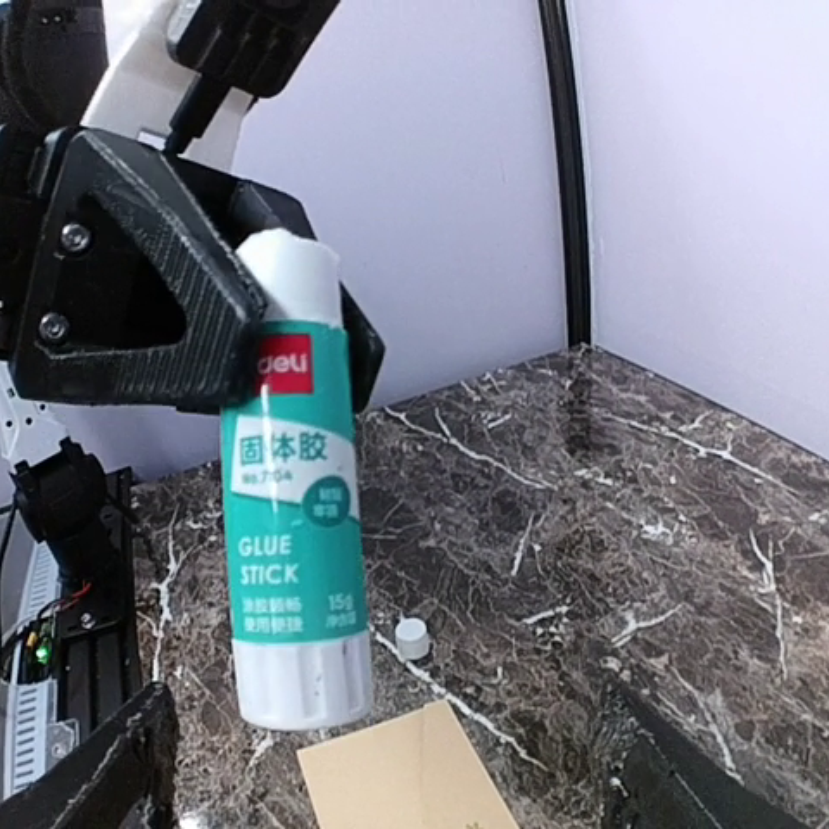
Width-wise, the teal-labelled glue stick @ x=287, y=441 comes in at 0.02 m.
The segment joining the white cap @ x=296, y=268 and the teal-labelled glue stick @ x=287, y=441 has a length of 0.03 m.
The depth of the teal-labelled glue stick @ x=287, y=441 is 0.09 m.
